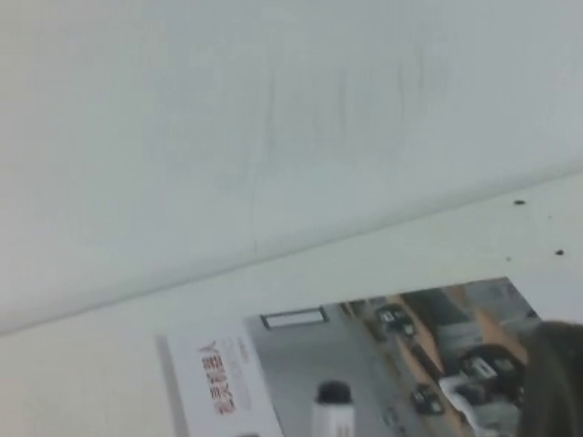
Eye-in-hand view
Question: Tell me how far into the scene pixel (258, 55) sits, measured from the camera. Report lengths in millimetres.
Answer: It's roughly 539 millimetres from the lens.

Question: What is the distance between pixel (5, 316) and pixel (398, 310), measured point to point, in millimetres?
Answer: 249 millimetres

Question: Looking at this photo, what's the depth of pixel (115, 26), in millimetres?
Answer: 493 millimetres.

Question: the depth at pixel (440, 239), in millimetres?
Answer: Pixel (440, 239) sits about 649 millimetres away.

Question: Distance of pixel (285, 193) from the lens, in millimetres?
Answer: Estimated at 604 millimetres.

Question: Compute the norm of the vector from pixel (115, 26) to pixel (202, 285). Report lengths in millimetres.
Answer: Around 200 millimetres.

